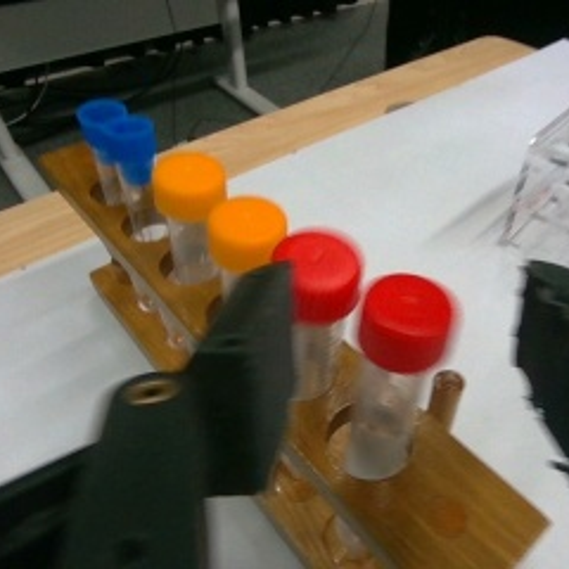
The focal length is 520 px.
Query: Distance of the orange-capped tube at pixel (247, 221) from the lens?
Result: About 0.135 metres.
Query: 0.04 metres wide hole, the red screw cap at pixel (406, 311) pass or not
Answer yes or no.
Result: Yes.
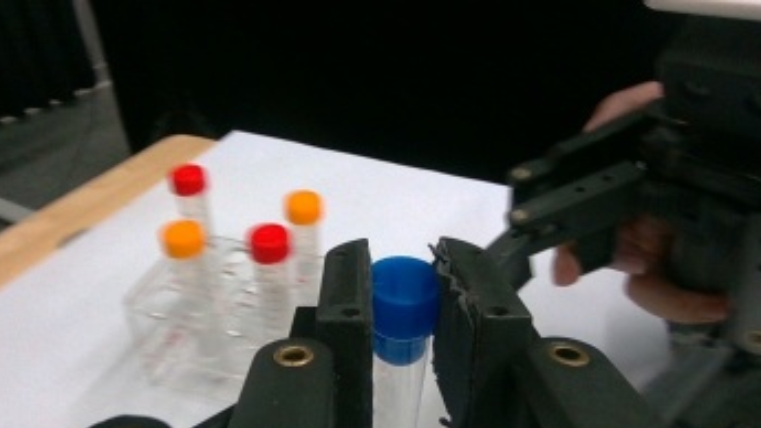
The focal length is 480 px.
Query: Distance of the orange cap at pixel (184, 232) from the lens?
Result: About 0.240 metres.
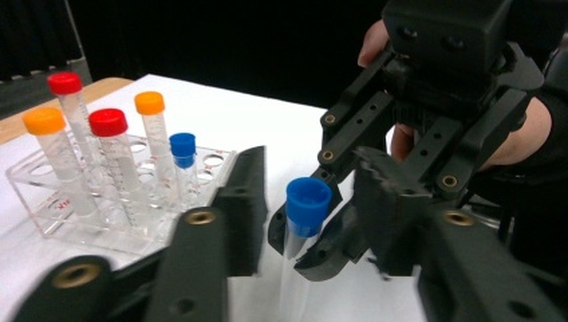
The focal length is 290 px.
Query: Distance of the orange cap at pixel (44, 121) from the lens?
Result: About 0.188 metres.
